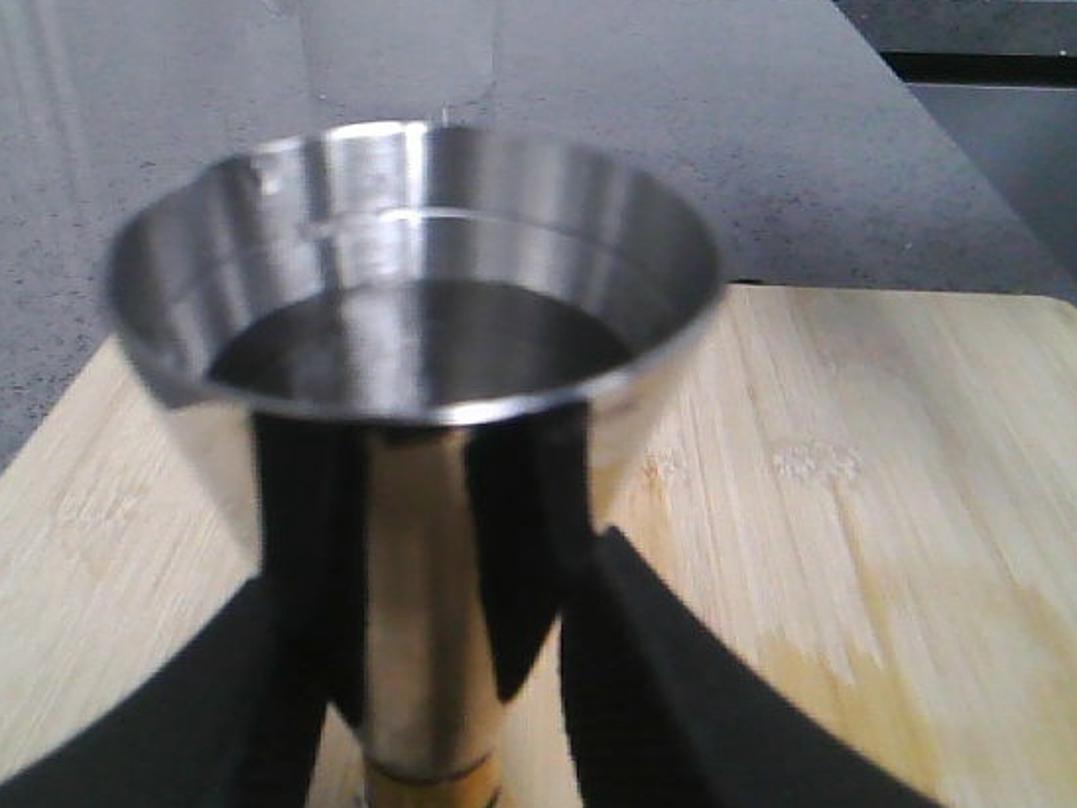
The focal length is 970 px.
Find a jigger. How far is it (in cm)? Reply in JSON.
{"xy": [404, 334], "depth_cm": 9.3}
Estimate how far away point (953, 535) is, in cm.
20.5
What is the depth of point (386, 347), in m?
0.092
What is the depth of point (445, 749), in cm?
9.5
